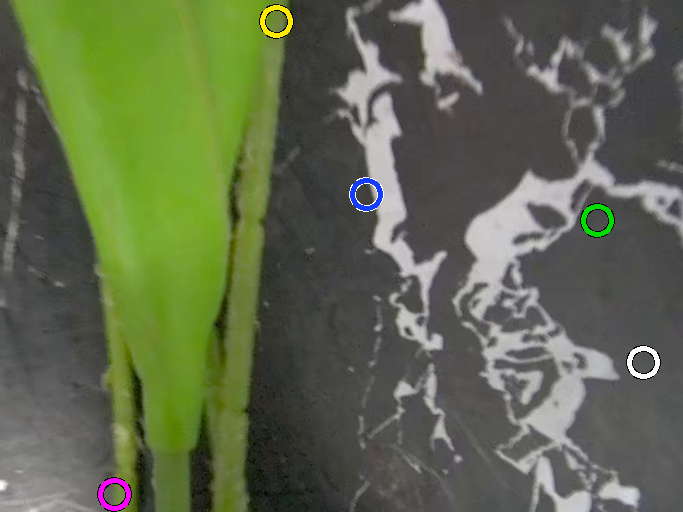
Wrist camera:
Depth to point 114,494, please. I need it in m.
about 0.107 metres
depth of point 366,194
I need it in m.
about 0.118 metres
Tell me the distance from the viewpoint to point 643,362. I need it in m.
about 0.132 metres
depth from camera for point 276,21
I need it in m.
about 0.113 metres
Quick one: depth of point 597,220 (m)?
about 0.129 metres
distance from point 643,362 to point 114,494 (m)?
about 0.114 metres
